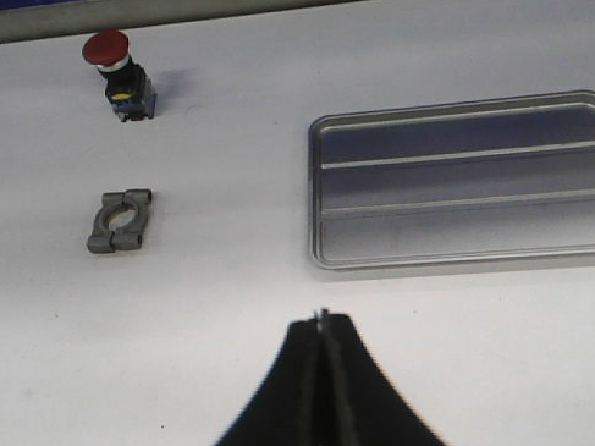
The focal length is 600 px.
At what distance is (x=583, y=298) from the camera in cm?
38.7

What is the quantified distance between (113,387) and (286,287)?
0.431 ft

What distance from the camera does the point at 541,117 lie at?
0.466 meters

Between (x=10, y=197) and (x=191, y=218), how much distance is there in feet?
0.536

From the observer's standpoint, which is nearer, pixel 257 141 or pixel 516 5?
pixel 257 141

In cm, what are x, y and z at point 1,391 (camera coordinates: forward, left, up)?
(41.8, 19.9, -11.3)

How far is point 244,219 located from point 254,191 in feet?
0.087

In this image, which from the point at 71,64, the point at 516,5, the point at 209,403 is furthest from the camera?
the point at 71,64

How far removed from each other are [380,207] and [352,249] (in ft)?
0.135

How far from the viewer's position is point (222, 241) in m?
0.455

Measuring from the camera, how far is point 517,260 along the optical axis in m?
0.408

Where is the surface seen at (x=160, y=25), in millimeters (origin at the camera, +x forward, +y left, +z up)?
(607, 138, 200)

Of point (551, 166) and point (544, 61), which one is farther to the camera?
point (544, 61)

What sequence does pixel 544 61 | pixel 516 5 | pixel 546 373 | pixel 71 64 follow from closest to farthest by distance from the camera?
pixel 546 373 < pixel 544 61 < pixel 516 5 < pixel 71 64

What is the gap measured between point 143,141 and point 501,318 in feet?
1.068

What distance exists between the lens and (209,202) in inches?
18.78

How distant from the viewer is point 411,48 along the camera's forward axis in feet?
1.752

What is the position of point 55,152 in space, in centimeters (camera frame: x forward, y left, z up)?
(53.3, 21.2, 6.2)

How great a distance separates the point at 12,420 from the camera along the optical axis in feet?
1.331

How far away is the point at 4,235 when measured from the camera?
49.2 centimetres

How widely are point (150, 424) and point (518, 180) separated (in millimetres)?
304

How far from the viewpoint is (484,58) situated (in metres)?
0.513

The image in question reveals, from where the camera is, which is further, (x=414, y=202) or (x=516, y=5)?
(x=516, y=5)
